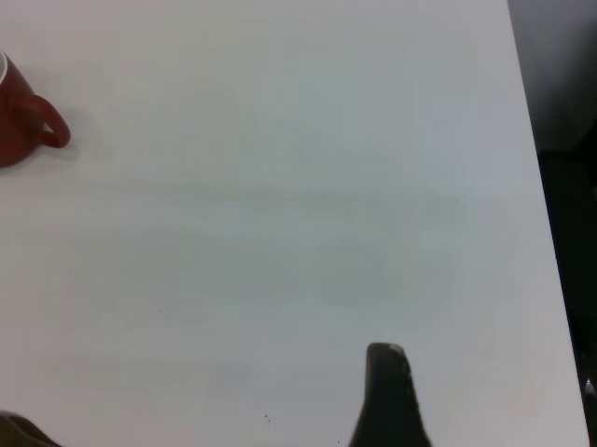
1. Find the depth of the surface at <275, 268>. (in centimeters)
Maybe 51.0 centimeters.
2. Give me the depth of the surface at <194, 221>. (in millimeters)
530 millimeters or so.
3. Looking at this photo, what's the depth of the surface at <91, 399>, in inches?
I'd say 17.7 inches.
